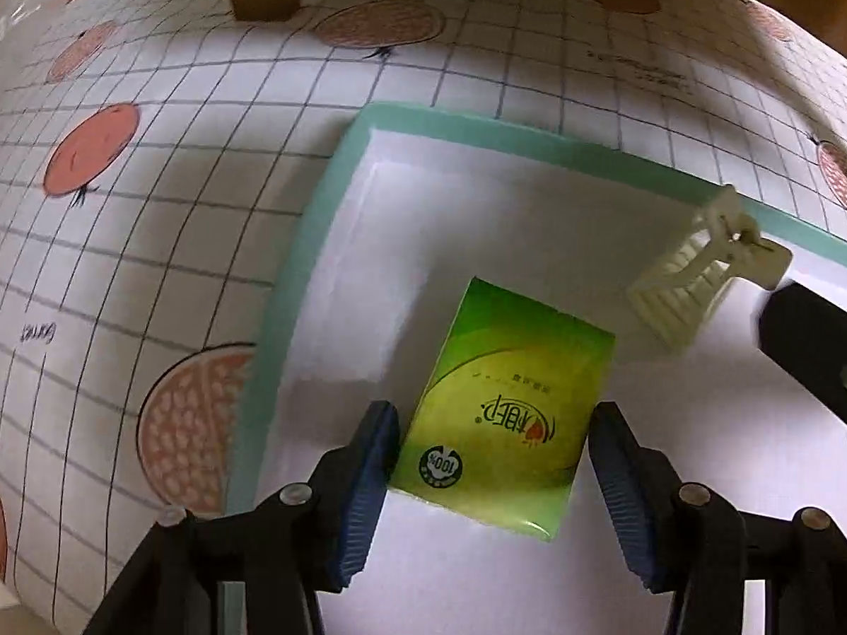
Let me know whether the green tissue pack exceeds 3.6 inches in width. Reply YES or NO. Answer: NO.
Distance from the teal-rimmed drawer located at (x=295, y=267) to the green tissue pack located at (x=503, y=410)? Answer: Roughly 2.7 inches.
